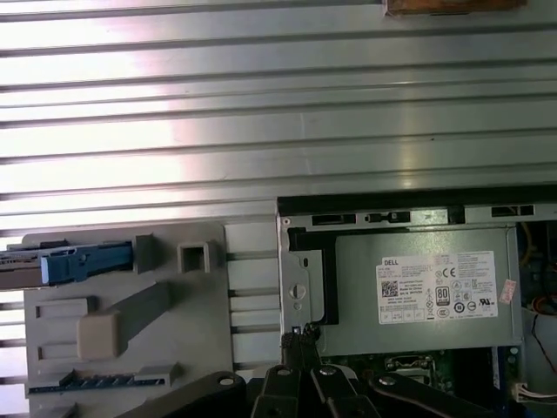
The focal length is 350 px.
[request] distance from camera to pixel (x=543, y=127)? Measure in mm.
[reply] 380 millimetres
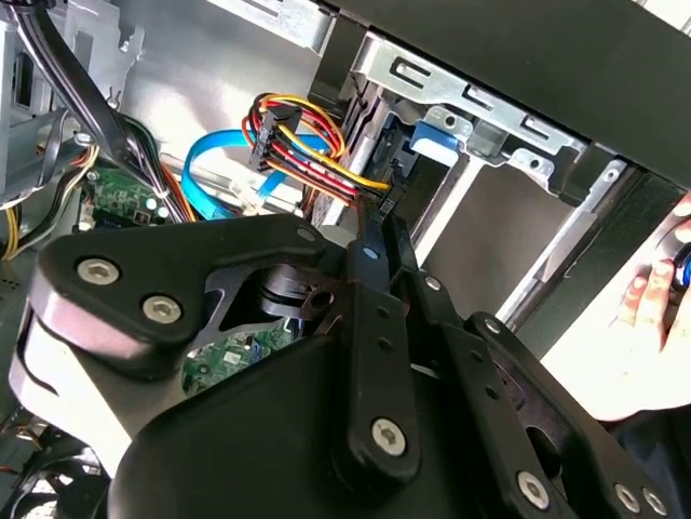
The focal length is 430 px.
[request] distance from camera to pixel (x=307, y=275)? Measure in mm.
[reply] 117 millimetres
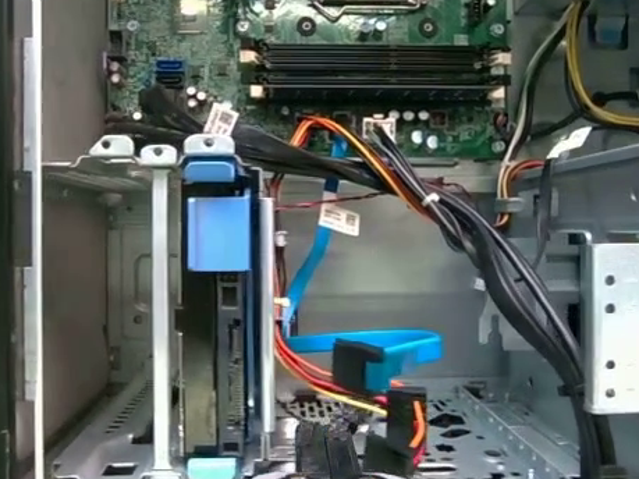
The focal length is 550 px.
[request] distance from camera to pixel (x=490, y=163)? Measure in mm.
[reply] 357 millimetres
